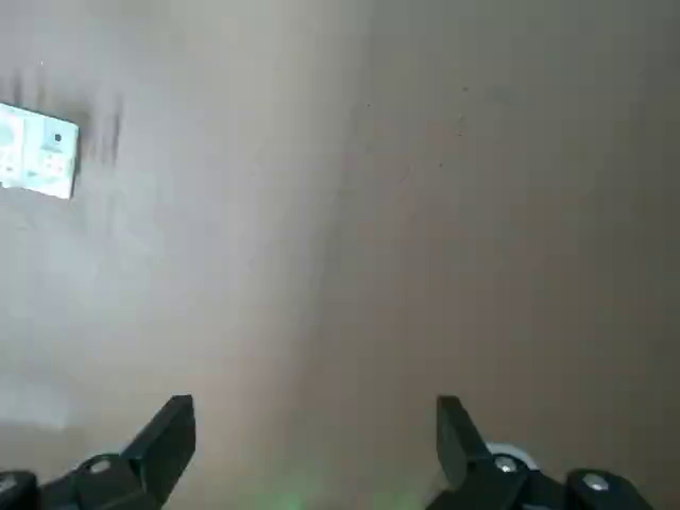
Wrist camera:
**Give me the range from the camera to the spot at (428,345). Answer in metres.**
roughly 0.593 m

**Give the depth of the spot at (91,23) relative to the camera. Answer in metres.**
roughly 0.502 m

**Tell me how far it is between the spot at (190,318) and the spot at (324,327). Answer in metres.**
roughly 0.193 m

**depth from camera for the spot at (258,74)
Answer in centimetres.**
roughly 51.2 cm

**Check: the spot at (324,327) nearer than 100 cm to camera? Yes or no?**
yes

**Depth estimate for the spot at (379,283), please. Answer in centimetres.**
roughly 57.2 cm

